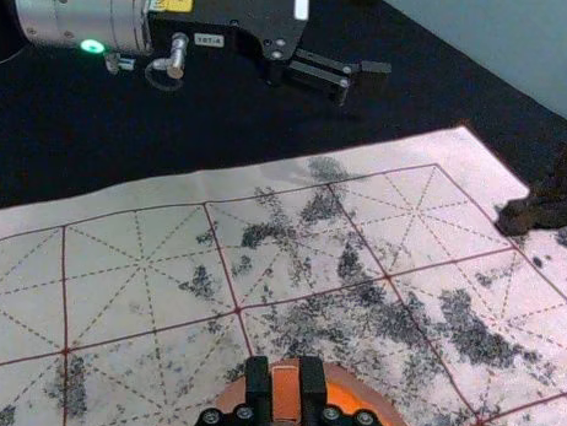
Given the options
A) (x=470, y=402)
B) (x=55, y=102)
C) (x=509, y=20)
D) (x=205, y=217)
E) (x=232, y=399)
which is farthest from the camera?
(x=509, y=20)

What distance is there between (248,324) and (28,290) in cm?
13.8

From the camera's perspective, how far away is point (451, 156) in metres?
0.41

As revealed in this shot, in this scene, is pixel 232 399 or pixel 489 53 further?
pixel 489 53

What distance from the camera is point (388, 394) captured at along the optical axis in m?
0.25

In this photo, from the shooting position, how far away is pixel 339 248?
12.95 inches

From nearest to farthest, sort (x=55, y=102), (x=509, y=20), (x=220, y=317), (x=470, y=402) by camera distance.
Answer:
(x=470, y=402), (x=220, y=317), (x=55, y=102), (x=509, y=20)

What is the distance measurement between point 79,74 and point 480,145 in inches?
15.88

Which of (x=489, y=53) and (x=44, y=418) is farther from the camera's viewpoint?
(x=489, y=53)

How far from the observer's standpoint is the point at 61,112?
0.44m

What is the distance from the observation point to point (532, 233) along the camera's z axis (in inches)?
13.69

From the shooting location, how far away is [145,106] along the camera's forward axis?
0.46m

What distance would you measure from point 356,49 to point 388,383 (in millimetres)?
426

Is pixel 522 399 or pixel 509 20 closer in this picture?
pixel 522 399

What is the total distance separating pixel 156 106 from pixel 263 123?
106mm

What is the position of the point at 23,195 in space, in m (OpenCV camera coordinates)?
(-0.195, -0.013, 0.354)

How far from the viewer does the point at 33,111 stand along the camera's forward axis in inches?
17.44

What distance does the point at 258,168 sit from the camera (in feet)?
1.28

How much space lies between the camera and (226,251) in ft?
1.05

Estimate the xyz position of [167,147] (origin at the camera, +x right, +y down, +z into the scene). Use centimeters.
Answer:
(-9.9, -5.5, 40.8)

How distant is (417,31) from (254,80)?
250mm

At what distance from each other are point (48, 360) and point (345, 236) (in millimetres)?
200

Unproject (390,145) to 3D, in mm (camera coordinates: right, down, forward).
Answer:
(93, -58, 424)
